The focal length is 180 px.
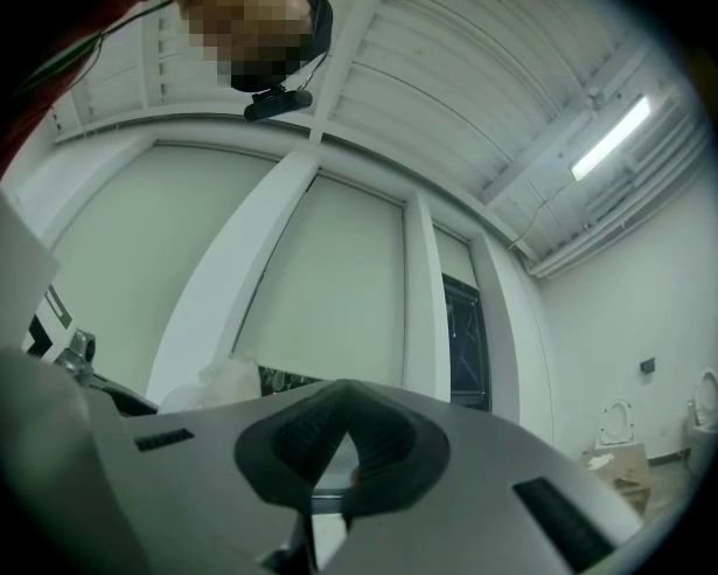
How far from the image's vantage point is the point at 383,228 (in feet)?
4.156

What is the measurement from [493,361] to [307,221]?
5.454ft

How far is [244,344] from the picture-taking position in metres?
0.599

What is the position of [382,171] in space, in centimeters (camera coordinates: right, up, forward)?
(19.4, 95.2, 130.1)

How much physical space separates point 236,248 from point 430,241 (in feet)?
3.515

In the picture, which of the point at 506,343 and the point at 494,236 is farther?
the point at 494,236

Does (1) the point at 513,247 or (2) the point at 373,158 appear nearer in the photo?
(2) the point at 373,158

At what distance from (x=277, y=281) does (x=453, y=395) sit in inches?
50.55

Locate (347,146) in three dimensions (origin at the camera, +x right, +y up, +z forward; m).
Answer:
(-0.094, 1.224, 1.308)

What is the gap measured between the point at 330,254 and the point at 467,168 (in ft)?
5.113

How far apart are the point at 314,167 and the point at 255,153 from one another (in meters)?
0.612

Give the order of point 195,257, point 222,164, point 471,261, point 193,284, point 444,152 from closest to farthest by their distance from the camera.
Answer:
point 193,284 → point 195,257 → point 222,164 → point 444,152 → point 471,261

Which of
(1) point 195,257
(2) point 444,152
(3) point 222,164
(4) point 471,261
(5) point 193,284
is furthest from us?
(4) point 471,261

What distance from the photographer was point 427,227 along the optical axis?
1.165 metres

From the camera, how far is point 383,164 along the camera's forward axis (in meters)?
1.365

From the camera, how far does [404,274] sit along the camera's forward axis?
1.130 metres

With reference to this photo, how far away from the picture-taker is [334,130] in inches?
43.87

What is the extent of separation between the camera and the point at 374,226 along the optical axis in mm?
1236

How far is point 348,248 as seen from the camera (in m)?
1.040

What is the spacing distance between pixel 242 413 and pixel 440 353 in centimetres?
82.2

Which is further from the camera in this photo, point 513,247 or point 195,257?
point 513,247

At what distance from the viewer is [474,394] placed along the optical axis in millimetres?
1050

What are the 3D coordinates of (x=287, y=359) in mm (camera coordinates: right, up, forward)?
(-283, -285, 642)
